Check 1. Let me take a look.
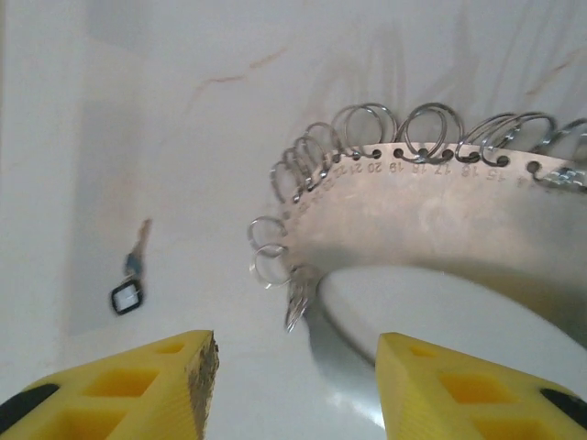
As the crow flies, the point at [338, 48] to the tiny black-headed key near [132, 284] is 223 millimeters.
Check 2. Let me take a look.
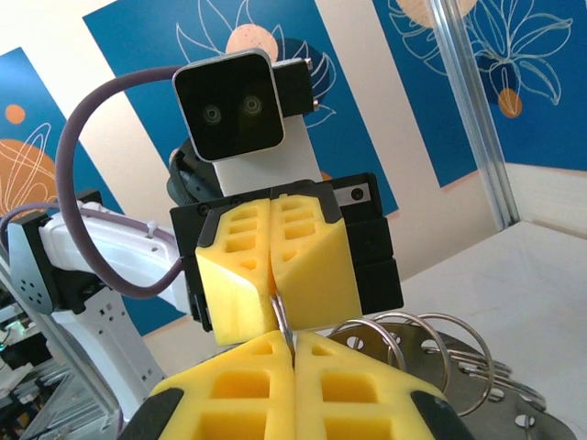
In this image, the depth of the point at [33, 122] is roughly 678 millimeters.
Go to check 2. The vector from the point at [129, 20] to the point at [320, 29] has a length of 362 millimeters.
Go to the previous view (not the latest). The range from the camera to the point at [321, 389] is 177 millimeters.
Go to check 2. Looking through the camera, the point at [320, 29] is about 710 millimeters away.
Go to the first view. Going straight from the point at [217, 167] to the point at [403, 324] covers 139 millimeters.
